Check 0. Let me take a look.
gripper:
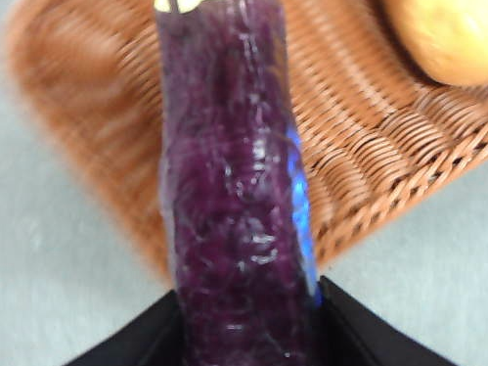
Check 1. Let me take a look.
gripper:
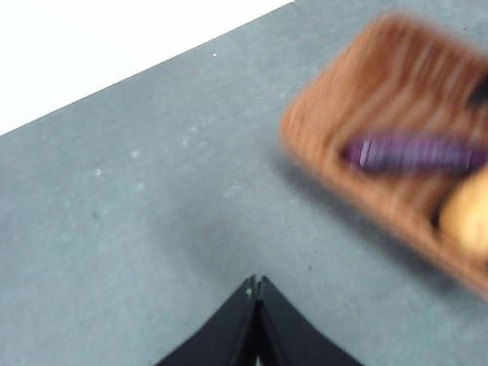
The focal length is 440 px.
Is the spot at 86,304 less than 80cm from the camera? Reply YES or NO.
YES.
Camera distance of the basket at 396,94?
57.4cm from the camera.
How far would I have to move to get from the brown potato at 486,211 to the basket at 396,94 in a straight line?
About 22.2cm.
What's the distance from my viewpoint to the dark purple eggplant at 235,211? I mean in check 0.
Roughly 9.4cm from the viewpoint.
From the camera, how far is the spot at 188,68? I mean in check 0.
Approximately 10.0cm.
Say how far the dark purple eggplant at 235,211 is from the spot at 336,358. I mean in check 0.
My estimate is 4.4cm.
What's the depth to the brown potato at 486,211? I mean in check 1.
Estimated at 40.4cm.
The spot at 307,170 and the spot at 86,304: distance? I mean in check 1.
approx 34.3cm
